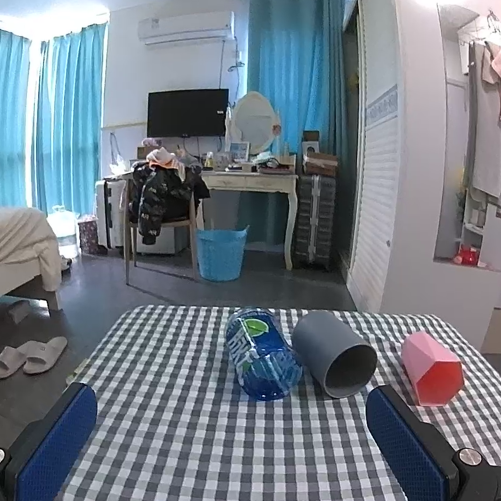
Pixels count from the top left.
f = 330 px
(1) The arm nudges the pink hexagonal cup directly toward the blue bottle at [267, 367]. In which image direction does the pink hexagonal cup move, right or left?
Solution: left
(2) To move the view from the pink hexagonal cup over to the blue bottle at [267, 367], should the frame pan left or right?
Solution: left
